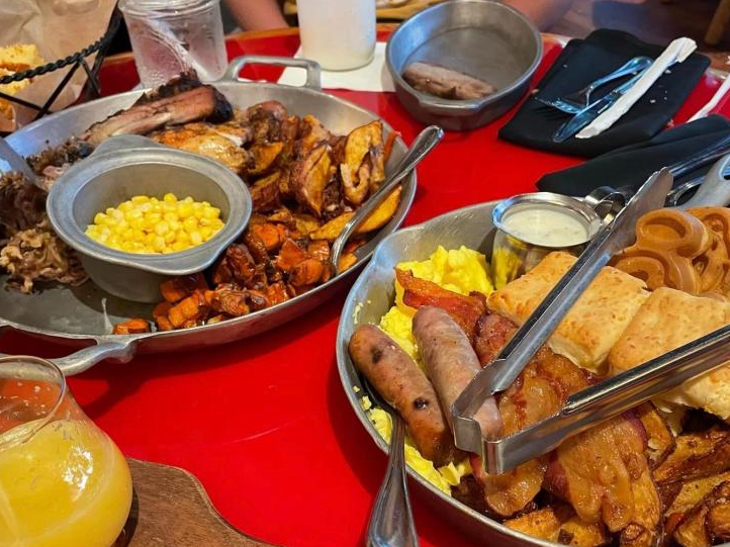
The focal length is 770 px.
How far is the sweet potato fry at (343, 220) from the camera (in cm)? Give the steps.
Edges: (310, 238), (400, 194)
Real size ≈ 7.3 cm
Size in pixels = √((400 − 310)² + (238 − 194)²) = 100 px
Distance from the camera = focal length × real size / size in pixels = 770 × 7.3 / 100 = 56.2 cm
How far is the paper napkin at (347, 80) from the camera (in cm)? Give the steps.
Edges: (278, 82), (386, 65)
Real size ≈ 10.9 cm
Size in pixels = √((386 − 278)² + (82 − 65)²) = 109 px
Distance from the camera = focal length × real size / size in pixels = 770 × 10.9 / 109 = 77.0 cm
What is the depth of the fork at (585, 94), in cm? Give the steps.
Edges: (541, 103), (652, 60)
Real size ≈ 11.1 cm
Size in pixels = √((652 − 541)² + (103 − 60)²) = 119 px
Distance from the camera = focal length × real size / size in pixels = 770 × 11.1 / 119 = 71.8 cm
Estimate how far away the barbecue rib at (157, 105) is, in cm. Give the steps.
Edges: (81, 137), (233, 110)
Real size ≈ 12.5 cm
Size in pixels = √((233 − 81)² + (137 − 110)²) = 154 px
Distance from the camera = focal length × real size / size in pixels = 770 × 12.5 / 154 = 62.5 cm
